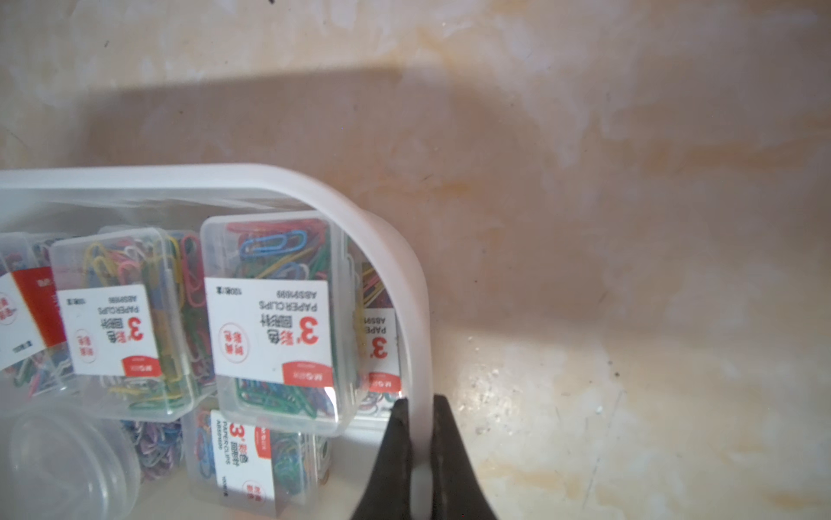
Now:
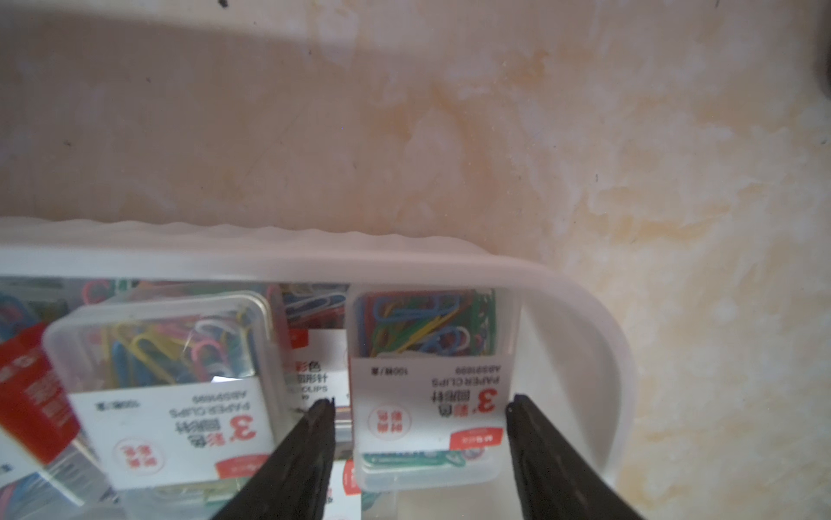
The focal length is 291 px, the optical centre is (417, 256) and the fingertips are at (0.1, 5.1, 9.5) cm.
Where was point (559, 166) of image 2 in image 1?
[557, 87]
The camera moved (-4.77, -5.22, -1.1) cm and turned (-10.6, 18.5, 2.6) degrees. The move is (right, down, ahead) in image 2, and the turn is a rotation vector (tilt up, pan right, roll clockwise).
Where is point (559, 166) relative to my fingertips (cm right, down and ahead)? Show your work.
Same point in image 1: (557, 87)
Lens distortion: small
Without the rotation = (557, 87) rotated by (10.6, -18.5, -2.6) degrees = (455, 23)
Parallax in y = 23 - 166 = -143 px
Pixels from centre = 23 - 256 = -233 px
Depth = (focal length * move down - pixels from centre * move ahead) / parallax = (291 * (-5.22) - (-233) * (-1.1)) / (-143) = (-1519.02 - 256.3) / (-143) = -1775.32 / (-143) = 12.4 cm
Right of the camera: about 6.0 cm
Down from the camera: about -3.6 cm
From the fingertips = (right, down, depth) - fingertips = (6.0, -3.6, 12.4) - (0.1, 5.1, 9.5) = (5.9, -8.7, 2.9) cm
Between the fingers? no
